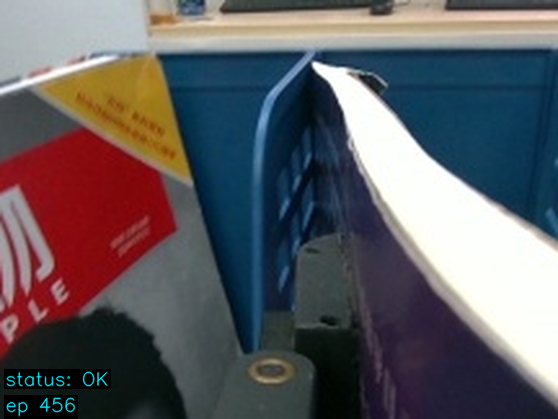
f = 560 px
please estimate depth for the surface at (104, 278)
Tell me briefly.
The camera sees the surface at (104, 278) at a depth of 18.5 centimeters.
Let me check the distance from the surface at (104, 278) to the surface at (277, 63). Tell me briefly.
As the crow flies, the surface at (104, 278) to the surface at (277, 63) is 9.5 centimeters.
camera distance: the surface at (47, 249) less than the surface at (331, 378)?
no
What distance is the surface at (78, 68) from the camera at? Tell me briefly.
Relative to the camera, the surface at (78, 68) sits at a depth of 18.7 centimeters.
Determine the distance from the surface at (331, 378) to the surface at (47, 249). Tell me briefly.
The Euclidean distance from the surface at (331, 378) to the surface at (47, 249) measures 10.9 centimeters.
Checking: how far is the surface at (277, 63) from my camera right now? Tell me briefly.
The distance from the camera to the surface at (277, 63) is 20.3 centimeters.
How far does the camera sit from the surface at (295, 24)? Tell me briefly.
In camera coordinates, the surface at (295, 24) has a depth of 128.2 centimeters.
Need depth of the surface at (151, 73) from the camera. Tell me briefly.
The depth of the surface at (151, 73) is 20.0 centimeters.
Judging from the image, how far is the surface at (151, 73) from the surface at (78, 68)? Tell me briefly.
Taking depth into account, the surface at (151, 73) and the surface at (78, 68) are 2.4 centimeters apart.
